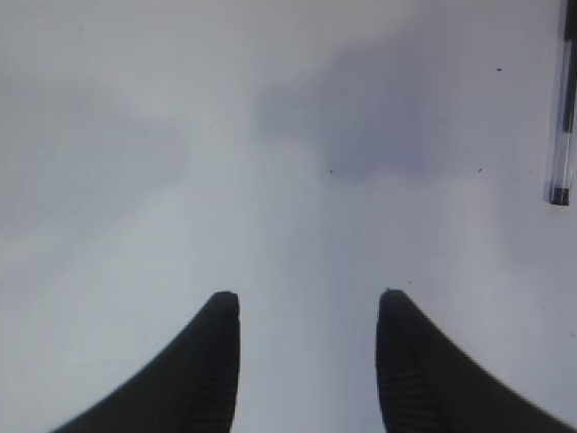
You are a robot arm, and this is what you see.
From the fingertips, how would one move along the gripper's axes to arrive at the pen?
A. 14 cm right, 4 cm up and 17 cm forward B. 14 cm left, 4 cm down and 17 cm forward C. 14 cm right, 4 cm down and 17 cm forward D. 14 cm left, 4 cm up and 17 cm forward
Answer: A.
